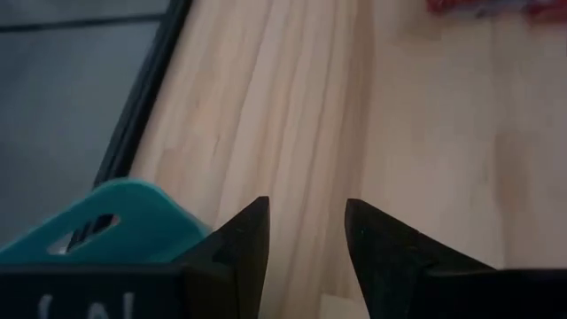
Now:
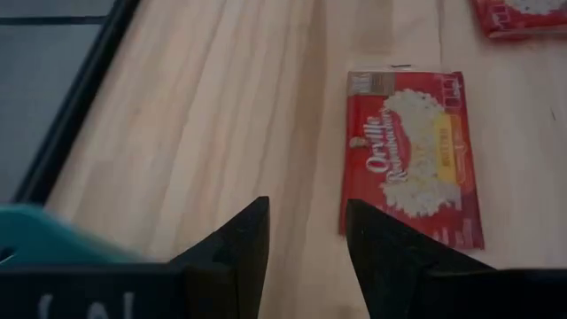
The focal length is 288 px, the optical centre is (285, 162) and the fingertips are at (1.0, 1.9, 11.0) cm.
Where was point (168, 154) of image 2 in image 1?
[226, 144]
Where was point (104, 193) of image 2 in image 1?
[173, 178]
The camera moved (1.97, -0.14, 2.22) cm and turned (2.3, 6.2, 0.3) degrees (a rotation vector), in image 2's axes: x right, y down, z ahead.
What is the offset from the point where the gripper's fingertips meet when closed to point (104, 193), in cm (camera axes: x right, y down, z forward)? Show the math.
Match in image 1: (173, 178)
Lens distortion: small
Without the rotation = (173, 178) rotated by (-2.3, -6.2, -0.3) degrees = (135, 191)
Disparity in x = 135 - 104 = 31 px
Pixels from centre = 135 - 285 = -150 px
Depth = (focal length * move right - pixels from centre * move ahead) / disparity = (288 * 1.97 - (-150) * 2.22) / 31 = (567.36 - (-333)) / 31 = 900.36 / 31 = 29.0 cm
Right of the camera: about -18.4 cm
Down from the camera: about 3.2 cm
Offset = (right, down, depth) - fingertips = (-18.4, 3.2, 29.0) - (1.0, 1.9, 11.0) = (-19.4, 1.3, 18.0) cm
Between the fingers? no
